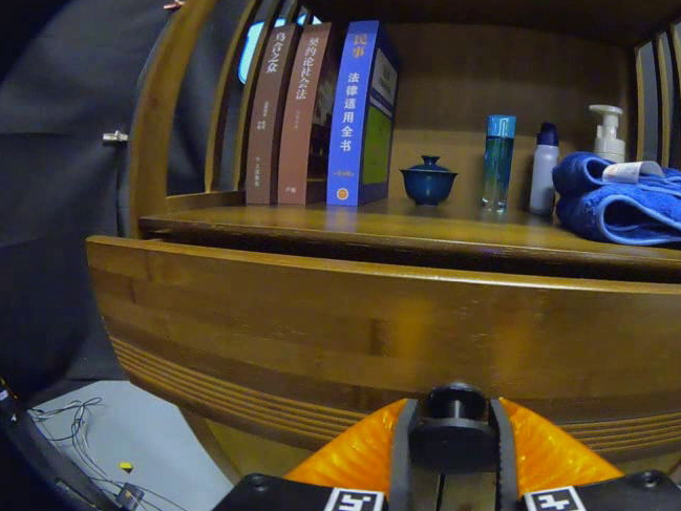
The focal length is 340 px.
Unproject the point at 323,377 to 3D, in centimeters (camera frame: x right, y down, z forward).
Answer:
(-1.2, 7.1, 16.9)

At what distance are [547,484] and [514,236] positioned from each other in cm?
16.7

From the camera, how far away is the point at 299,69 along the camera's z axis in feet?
1.164

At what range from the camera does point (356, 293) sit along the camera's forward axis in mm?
151

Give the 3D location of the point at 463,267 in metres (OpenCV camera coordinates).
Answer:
(0.064, 0.007, 0.171)

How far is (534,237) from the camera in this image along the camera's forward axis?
18.8cm

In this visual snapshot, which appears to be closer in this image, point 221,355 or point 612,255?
point 612,255

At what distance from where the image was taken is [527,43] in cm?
38.8

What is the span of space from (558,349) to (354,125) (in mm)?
329

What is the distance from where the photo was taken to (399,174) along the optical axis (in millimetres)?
509

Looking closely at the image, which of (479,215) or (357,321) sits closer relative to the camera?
(357,321)

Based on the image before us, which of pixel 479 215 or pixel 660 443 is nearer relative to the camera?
pixel 660 443

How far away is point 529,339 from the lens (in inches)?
5.16

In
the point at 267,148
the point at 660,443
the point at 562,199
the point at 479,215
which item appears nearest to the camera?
the point at 660,443

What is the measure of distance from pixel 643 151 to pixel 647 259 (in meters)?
0.376

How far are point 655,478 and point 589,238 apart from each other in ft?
0.652

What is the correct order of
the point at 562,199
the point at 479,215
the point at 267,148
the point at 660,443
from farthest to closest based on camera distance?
the point at 267,148 > the point at 479,215 > the point at 562,199 > the point at 660,443

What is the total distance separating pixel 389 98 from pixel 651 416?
0.496 metres

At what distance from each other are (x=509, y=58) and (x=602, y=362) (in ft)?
1.711

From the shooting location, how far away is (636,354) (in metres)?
0.115

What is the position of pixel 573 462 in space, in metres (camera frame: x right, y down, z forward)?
(0.063, 0.074, 0.068)

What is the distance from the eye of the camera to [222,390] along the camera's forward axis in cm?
19.4

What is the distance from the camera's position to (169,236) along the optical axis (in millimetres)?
253
